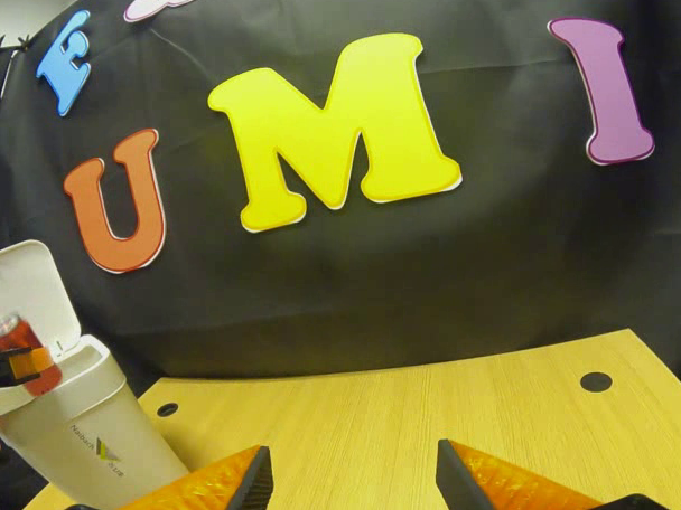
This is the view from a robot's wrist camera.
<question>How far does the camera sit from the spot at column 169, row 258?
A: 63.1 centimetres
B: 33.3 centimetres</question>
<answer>A</answer>
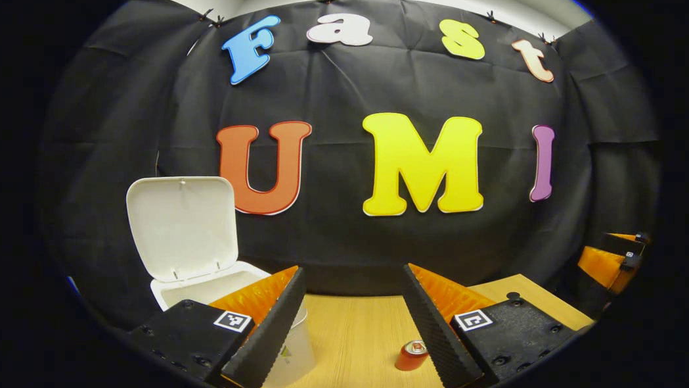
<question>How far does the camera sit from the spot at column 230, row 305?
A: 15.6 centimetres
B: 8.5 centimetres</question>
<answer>B</answer>
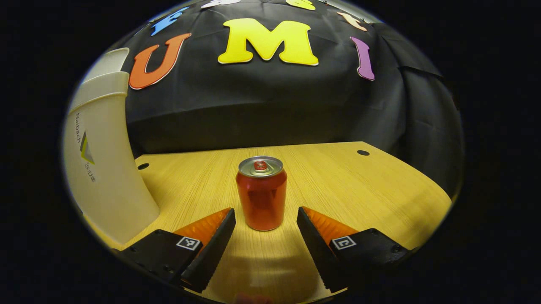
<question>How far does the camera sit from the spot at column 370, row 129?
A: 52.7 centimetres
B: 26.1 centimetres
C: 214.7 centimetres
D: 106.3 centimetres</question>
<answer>A</answer>
